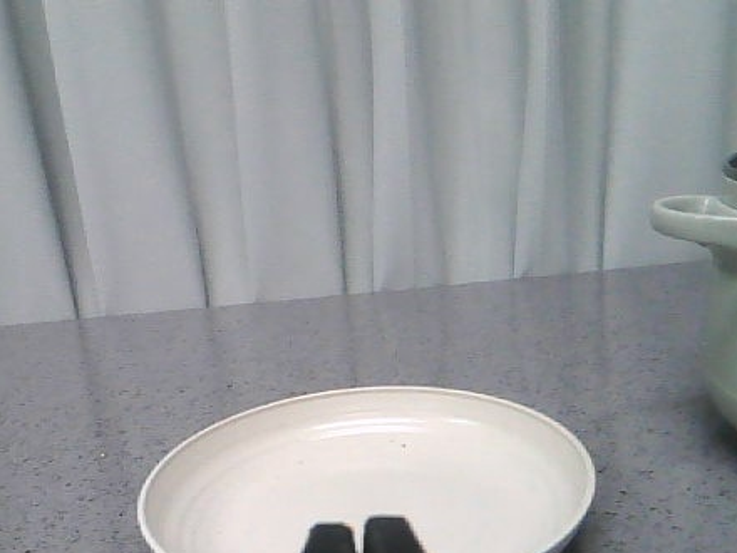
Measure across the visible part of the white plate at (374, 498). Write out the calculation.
Real size ≈ 18.7 cm
Edge pixels: (137, 510), (593, 488)
Size in the image = √((593 − 137)² + (510 − 488)²) = 457 px
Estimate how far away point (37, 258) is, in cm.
75.3
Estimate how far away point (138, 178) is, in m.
0.734
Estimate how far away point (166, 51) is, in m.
0.719
